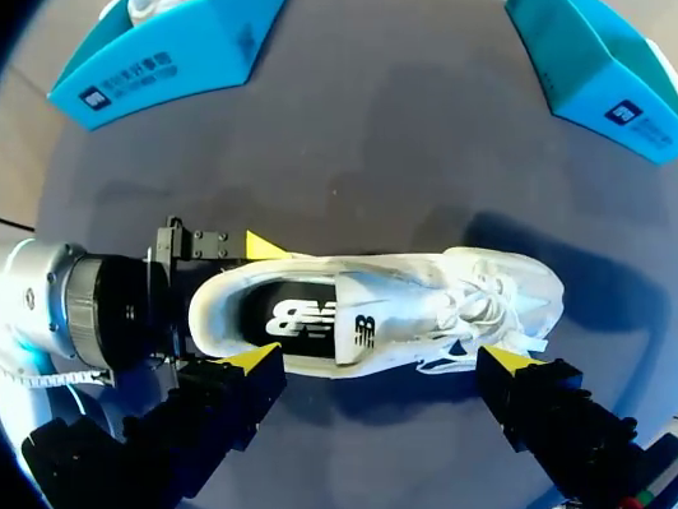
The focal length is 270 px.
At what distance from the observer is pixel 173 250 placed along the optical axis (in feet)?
0.551

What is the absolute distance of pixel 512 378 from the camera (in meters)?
0.070

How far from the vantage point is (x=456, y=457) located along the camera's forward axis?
0.211m

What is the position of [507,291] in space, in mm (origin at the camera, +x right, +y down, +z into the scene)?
(121, 28, 165)

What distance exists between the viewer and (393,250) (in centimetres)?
23.9

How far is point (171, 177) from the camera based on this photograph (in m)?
0.263

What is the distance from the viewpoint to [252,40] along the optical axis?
247mm

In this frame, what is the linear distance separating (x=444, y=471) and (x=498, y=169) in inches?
13.61

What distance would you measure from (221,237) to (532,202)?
1.002 feet

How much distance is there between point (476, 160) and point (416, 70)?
13.6 centimetres

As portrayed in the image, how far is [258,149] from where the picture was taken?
25.9 centimetres

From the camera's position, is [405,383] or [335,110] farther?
[335,110]

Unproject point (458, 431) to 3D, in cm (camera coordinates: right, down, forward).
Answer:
(11.6, 18.7, 21.5)

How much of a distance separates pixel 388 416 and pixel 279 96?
35.8cm

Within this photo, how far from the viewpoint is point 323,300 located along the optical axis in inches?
8.01

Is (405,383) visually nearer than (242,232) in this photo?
No

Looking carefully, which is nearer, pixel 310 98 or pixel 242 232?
pixel 242 232
